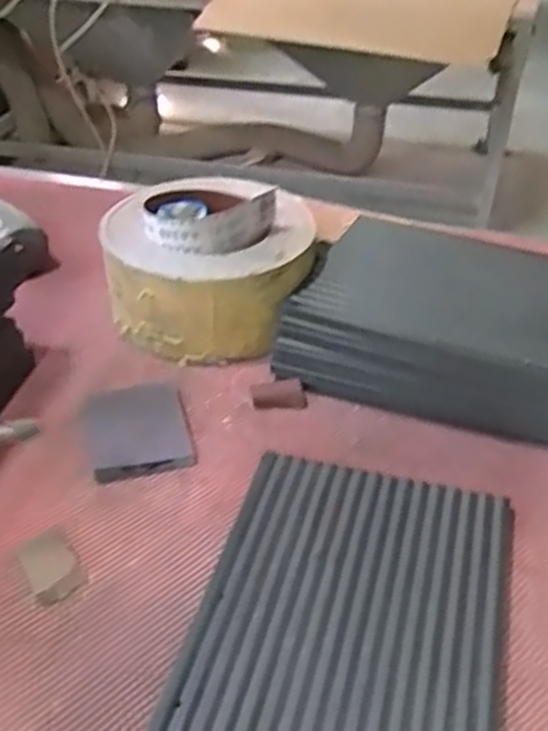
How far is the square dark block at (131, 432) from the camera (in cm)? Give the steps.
Edge pixels: (82, 441), (187, 420)
Physical size ≈ 10.8 cm
Size in pixels = √((187 − 82)² + (441 − 420)²) = 107 px
Focal length ≈ 720 px
Depth = focal length × physical size / size in pixels = 720 × 10.8 / 107 = 72.7 cm
